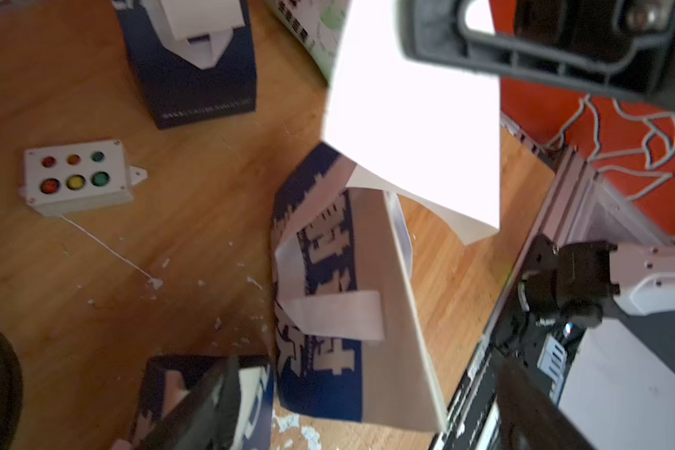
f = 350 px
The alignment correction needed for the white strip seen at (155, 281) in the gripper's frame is 9 inches left and 7 inches down.
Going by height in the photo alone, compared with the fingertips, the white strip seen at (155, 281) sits higher.
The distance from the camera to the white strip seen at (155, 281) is 15 inches.
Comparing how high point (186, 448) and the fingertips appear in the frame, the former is lower.
